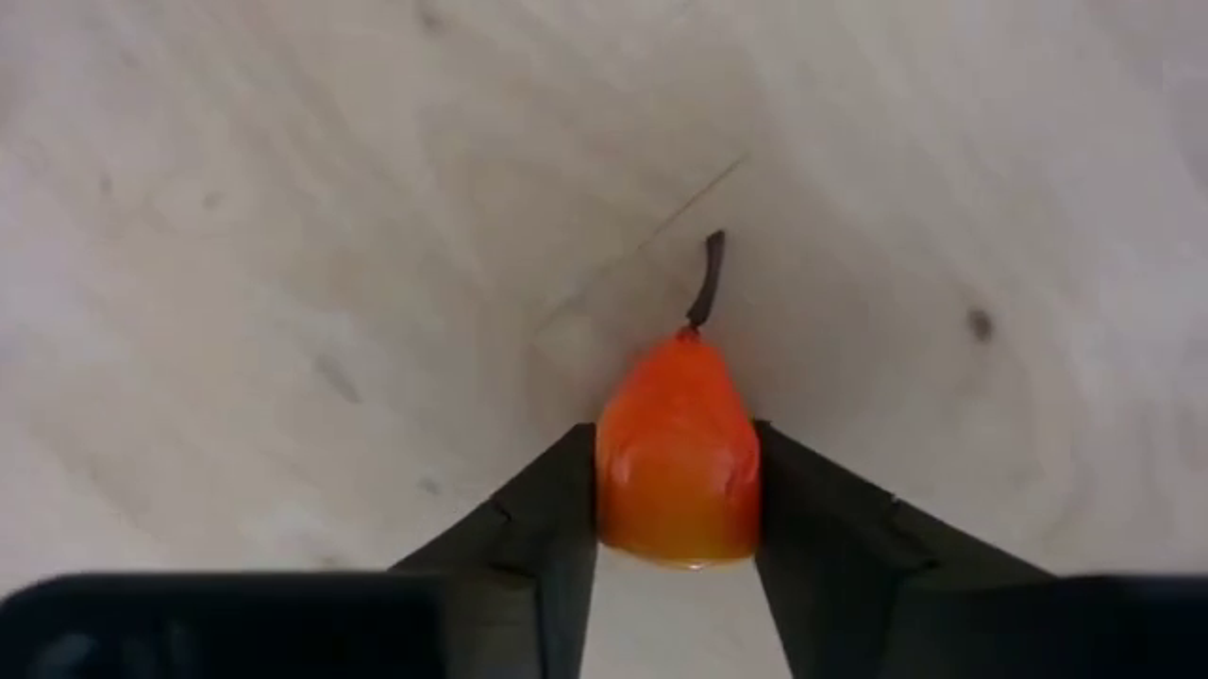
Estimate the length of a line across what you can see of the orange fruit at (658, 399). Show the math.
Physical size: about 2.1 cm
Edge pixels: (608, 399), (742, 399)
Apparent size = 742 - 608 = 134 px
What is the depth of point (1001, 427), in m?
0.102
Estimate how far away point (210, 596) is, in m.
0.034
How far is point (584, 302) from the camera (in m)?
0.104
